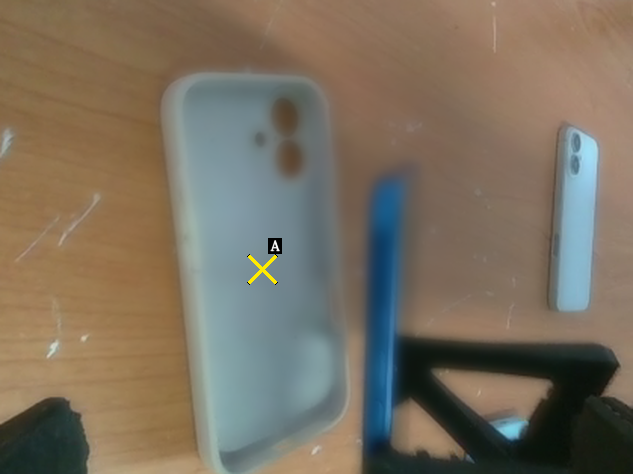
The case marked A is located 15.0 cm from the end effector's fingertips.
